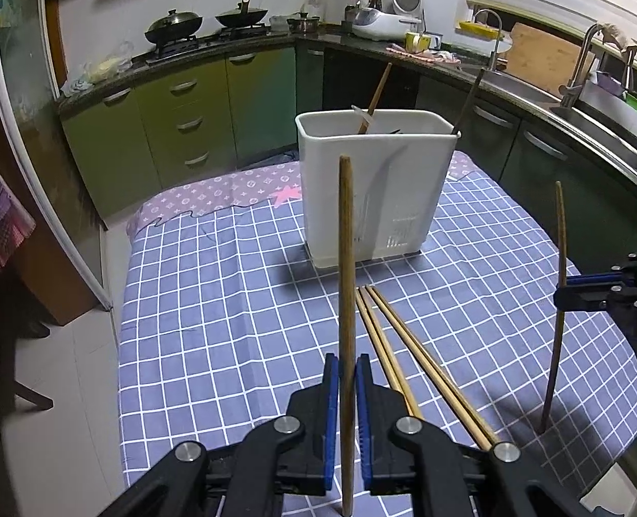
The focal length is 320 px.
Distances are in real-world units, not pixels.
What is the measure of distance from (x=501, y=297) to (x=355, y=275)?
0.571 ft

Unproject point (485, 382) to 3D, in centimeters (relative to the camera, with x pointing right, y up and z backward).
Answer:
(15.8, -11.6, -25.2)

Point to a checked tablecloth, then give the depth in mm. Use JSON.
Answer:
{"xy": [225, 310], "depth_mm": 315}

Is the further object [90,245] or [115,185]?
[115,185]

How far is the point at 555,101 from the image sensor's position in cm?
83.4

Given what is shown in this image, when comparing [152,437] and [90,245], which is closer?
[152,437]

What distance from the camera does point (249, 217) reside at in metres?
0.417

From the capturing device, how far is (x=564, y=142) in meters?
0.598

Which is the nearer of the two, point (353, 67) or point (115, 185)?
point (353, 67)

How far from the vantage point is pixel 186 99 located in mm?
1366

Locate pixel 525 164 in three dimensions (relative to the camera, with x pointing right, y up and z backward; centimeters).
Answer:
(58.6, 28.7, -74.0)

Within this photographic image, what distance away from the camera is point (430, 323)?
0.987 feet

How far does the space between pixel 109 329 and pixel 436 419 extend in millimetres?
1340

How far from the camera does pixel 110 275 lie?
4.307ft

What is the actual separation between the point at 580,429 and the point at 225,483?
0.341 meters

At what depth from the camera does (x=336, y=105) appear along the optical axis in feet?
4.662

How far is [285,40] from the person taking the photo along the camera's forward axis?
1402 mm

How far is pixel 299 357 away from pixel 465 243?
261 mm
